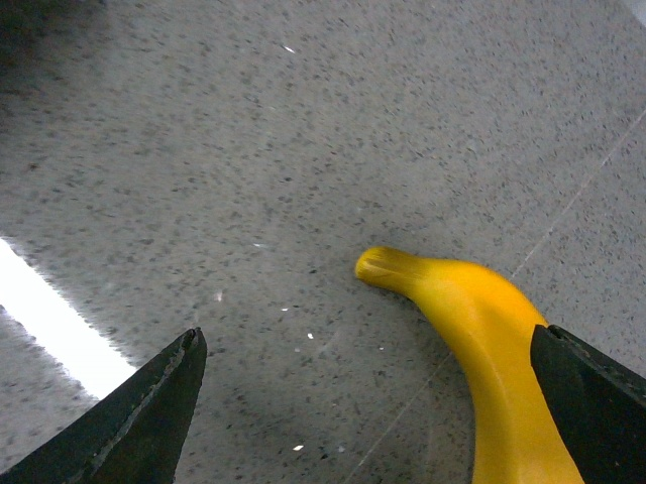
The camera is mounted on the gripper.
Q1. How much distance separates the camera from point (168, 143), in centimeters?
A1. The depth is 17.5 centimeters.

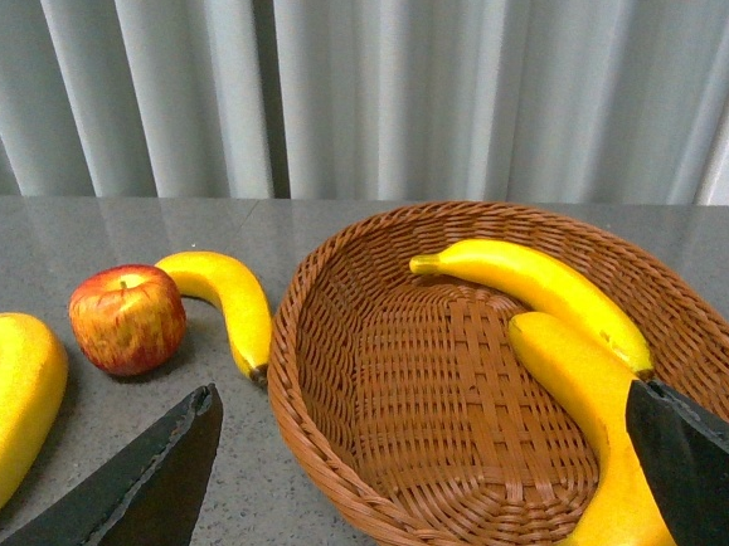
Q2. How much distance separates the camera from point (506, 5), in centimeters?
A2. The depth is 53.7 centimeters.

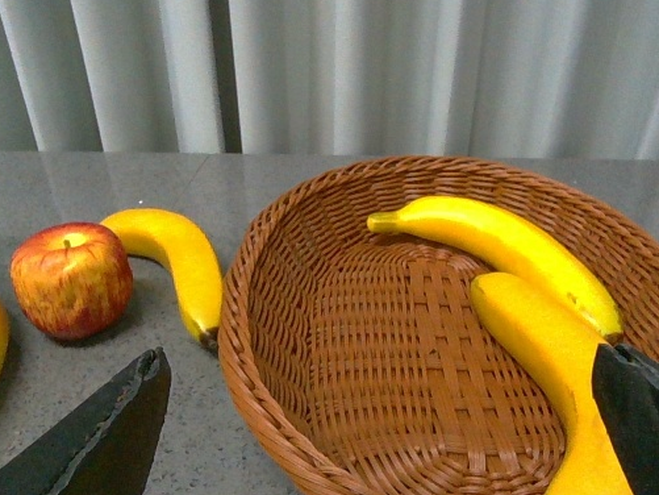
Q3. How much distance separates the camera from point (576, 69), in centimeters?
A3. The depth is 60.1 centimeters.

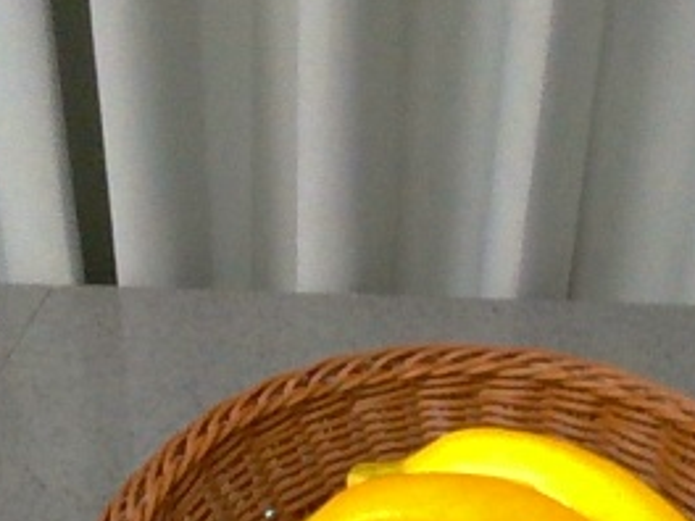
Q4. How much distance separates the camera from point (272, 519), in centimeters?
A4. The depth is 40.6 centimeters.

